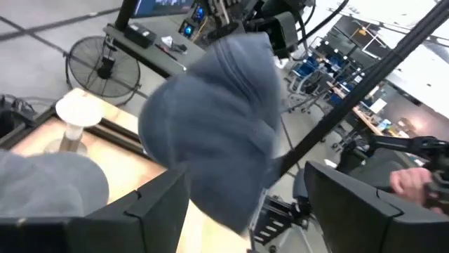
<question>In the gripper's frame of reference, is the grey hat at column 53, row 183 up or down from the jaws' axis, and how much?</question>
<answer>Down: 4.7 inches.</answer>
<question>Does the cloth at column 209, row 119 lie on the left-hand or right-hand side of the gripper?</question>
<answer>Left.</answer>
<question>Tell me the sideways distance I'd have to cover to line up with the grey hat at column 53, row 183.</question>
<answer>Left: 9.6 inches.</answer>
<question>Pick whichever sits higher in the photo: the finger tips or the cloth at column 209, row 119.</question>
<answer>The cloth at column 209, row 119.</answer>
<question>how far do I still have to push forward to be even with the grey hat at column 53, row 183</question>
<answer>6.4 inches.</answer>
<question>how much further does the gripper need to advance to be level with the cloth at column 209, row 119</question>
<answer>3.1 inches.</answer>
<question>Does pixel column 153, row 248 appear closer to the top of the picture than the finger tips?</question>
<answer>No.</answer>
